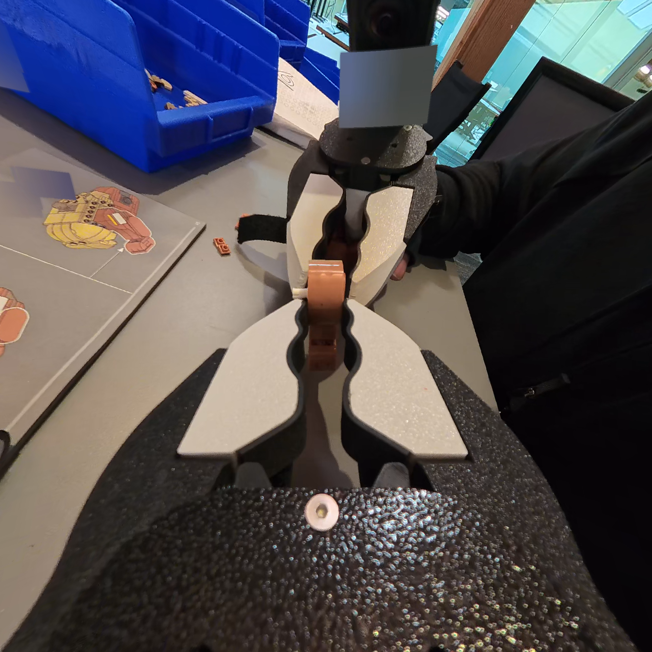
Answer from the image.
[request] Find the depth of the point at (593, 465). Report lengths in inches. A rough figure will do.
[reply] 7
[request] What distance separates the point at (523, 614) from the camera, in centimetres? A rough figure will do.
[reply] 4
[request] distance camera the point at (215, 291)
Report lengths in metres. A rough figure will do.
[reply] 0.20
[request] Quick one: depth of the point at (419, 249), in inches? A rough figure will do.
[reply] 14
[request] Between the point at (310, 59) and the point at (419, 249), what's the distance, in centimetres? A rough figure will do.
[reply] 81
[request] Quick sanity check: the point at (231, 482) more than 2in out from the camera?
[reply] yes
